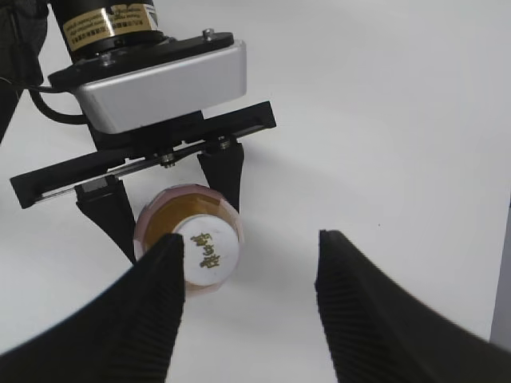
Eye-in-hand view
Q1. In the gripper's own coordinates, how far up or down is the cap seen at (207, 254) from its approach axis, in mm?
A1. The gripper's vertical error to the cap seen at (207, 254), expressed in its own frame, is 21 millimetres down.

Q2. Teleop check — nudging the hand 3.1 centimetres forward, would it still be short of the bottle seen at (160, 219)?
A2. Yes

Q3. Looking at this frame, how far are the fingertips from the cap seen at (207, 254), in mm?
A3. 43 millimetres.

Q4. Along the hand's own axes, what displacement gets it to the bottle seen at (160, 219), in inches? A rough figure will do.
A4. Go 2 inches left, 1 inch down and 3 inches forward.

